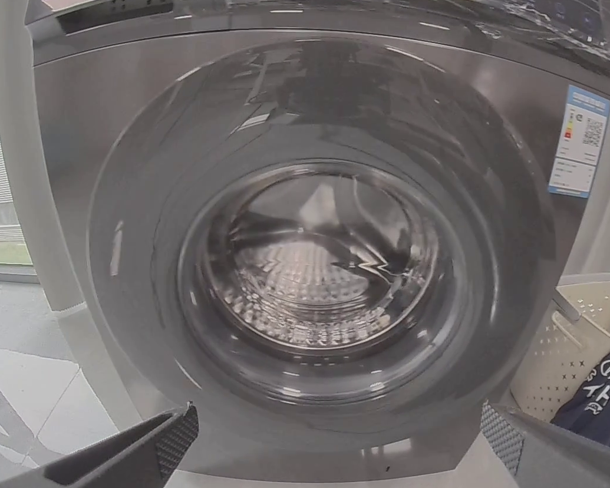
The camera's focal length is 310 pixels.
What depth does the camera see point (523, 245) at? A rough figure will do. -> 28cm
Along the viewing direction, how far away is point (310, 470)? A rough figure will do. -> 48cm
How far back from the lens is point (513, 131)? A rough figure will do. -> 23cm
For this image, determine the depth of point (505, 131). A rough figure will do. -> 23cm
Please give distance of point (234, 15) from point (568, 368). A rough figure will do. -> 80cm
